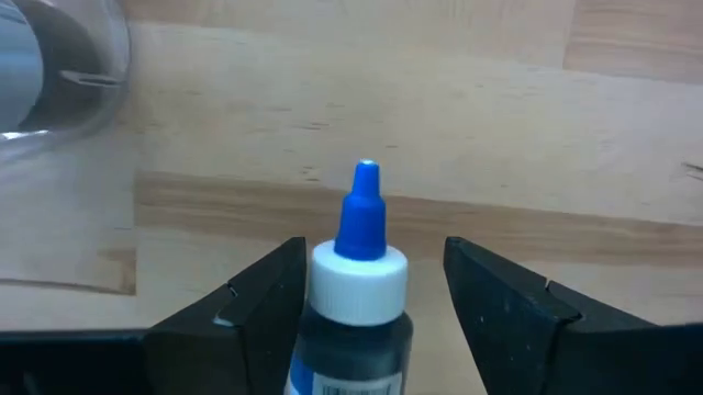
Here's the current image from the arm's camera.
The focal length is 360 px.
Query: How far are the fingers' ends from the blue-tipped bottle at 360,247, in centimeters? Reply in plain English.
Result: About 1.8cm from the blue-tipped bottle at 360,247.
